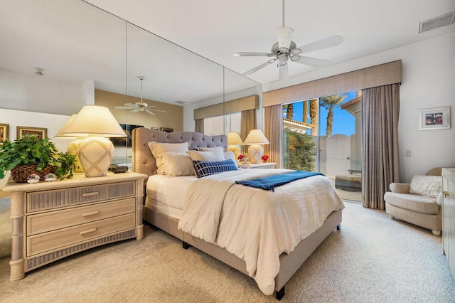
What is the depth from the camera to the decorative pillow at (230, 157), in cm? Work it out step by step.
Edges: (224, 152), (237, 167)
Actual size across the view ≈ 37.6 cm
Size in the image = √((237 - 224)² + (167 - 152)²) = 20 px
Focal length ≈ 190 px
Distance = focal length × actual size / size in the image = 190 × 37.6 / 20 = 357.2 cm
